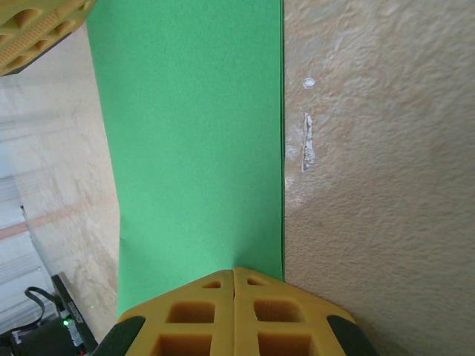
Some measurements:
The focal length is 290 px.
You point straight at the green paper at (188, 70) after moving 0.014 metres left and 0.062 metres up.
Ignoring sideways offset, the green paper at (188, 70) is ahead of the fingertips along the gripper's pointing direction by 0.015 metres.
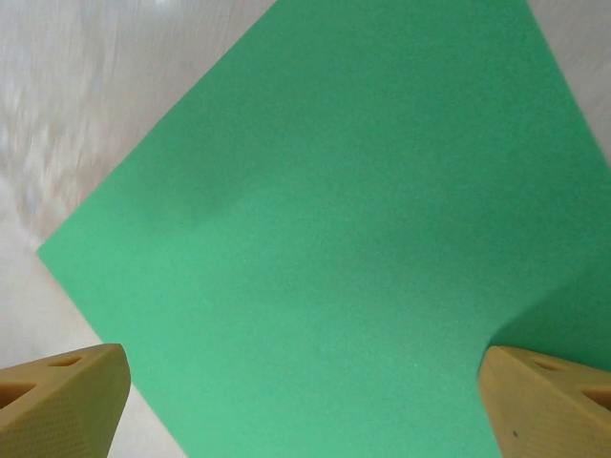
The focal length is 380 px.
You point straight at the green paper at (359, 205) after moving 0.012 metres right and 0.037 metres up.
Ignoring sideways offset, the green paper at (359, 205) is ahead of the fingertips along the gripper's pointing direction by 0.014 metres.
